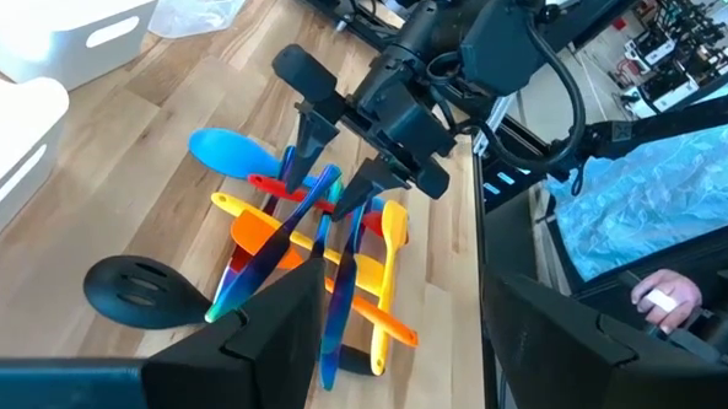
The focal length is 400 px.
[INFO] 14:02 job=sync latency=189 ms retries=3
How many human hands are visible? There is one human hand visible.
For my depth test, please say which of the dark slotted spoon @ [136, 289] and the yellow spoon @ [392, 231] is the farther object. That's the yellow spoon.
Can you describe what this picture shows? A black robot gripper is over a pile of colourful kitchen utensils on a wood-patterned surface, with pale bins off to one side.
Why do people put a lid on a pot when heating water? A lid traps heat, so the water boils sooner.
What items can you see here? Colourful utensils, robot grippers, pale bins, cables, a hand
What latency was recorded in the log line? The recorded latency was 189 ms.
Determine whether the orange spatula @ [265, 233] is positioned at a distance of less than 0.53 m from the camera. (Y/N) Y
